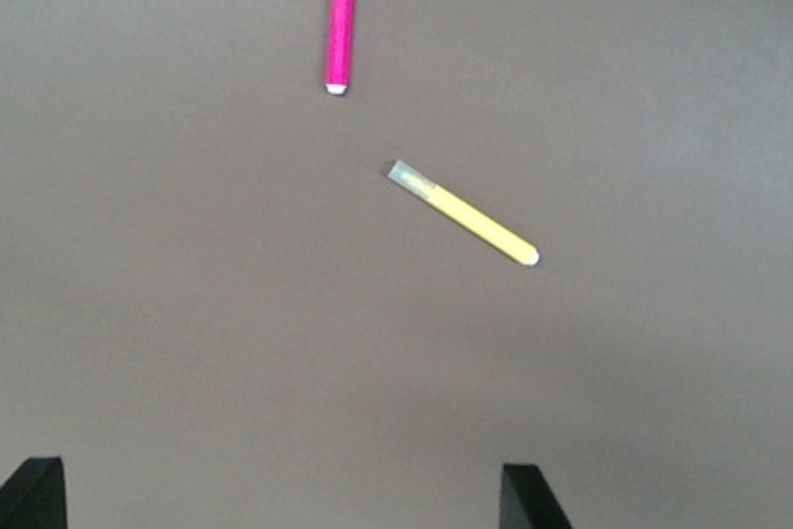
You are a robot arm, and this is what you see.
(1) If I put my fingers on the right side of the magenta pen at [343, 2], from the camera's view, are they between the magenta pen at [343, 2] and the yellow pen at [462, 215]?
Solution: Yes
(2) If a laser pointer held at the magenta pen at [343, 2] put its dot on the yellow pen at [462, 215], in which direction across the image was it shining, right or left?
Solution: Right
